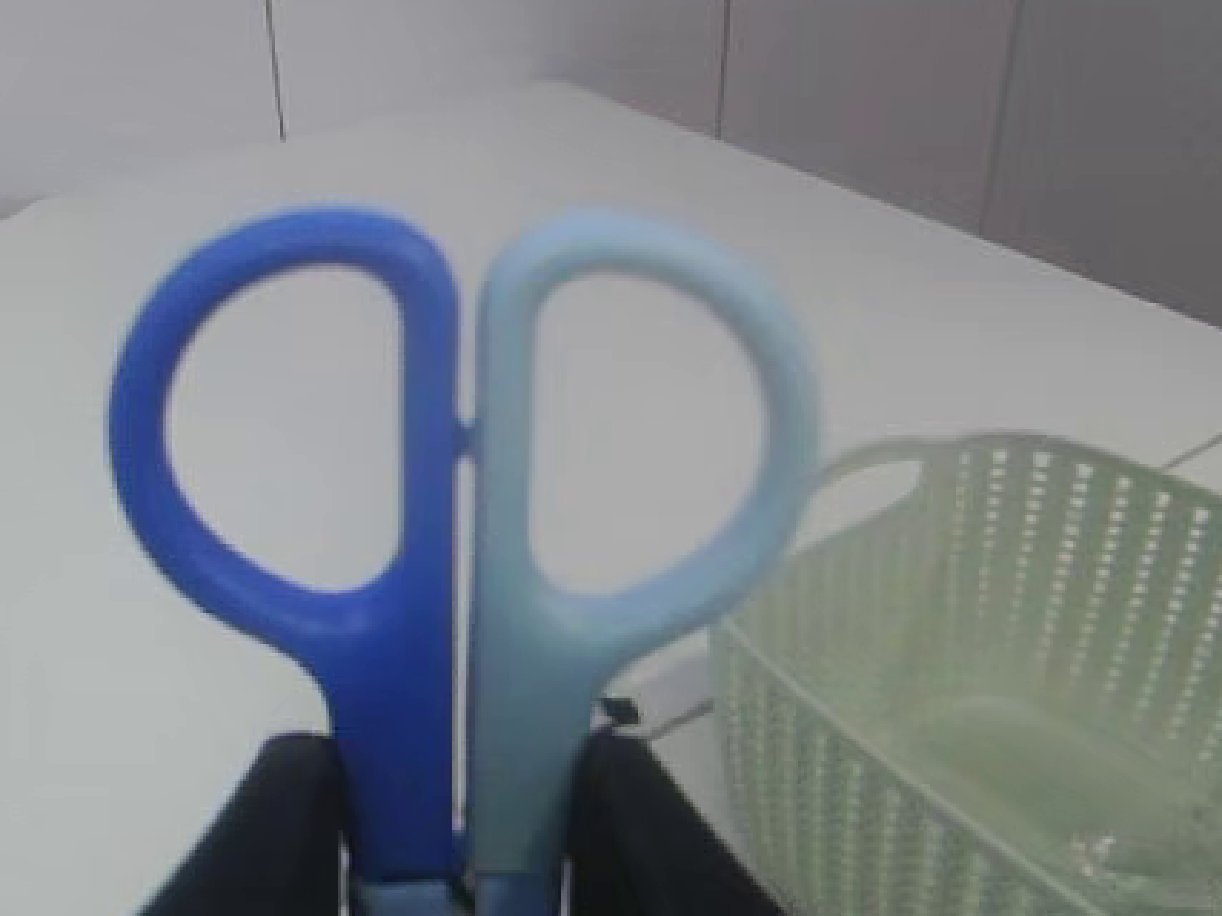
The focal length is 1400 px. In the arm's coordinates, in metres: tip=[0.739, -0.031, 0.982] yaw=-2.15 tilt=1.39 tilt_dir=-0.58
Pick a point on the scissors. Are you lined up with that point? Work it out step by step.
Scissors: at (450, 903)
Going straight down, the gripper lands at: (458, 834)
Error right in the picture ≈ -0.001 m
Error up in the picture ≈ -0.006 m
Picture right, in the arm's axes = (cos(yaw), sin(yaw)) = (cos(-2.15), sin(-2.15)) = (-0.547, -0.837)
Picture up, in the arm's axes = (-sin(yaw), cos(yaw)) = (0.837, -0.547)
Move = error right × picture right + error up × picture up = -0.001 × (-0.547, -0.837) + (-0.006) × (0.837, -0.547) = (-0.004, 0.004) m
New position = tip + move = (0.739, -0.031) + (-0.004, 0.004) = (0.735, -0.027) m
Length of the move = √((-0.004)² + 0.004²) = 0.006 m
Lined up (within 0.02 m)? 0.006 < 0.02, so yes
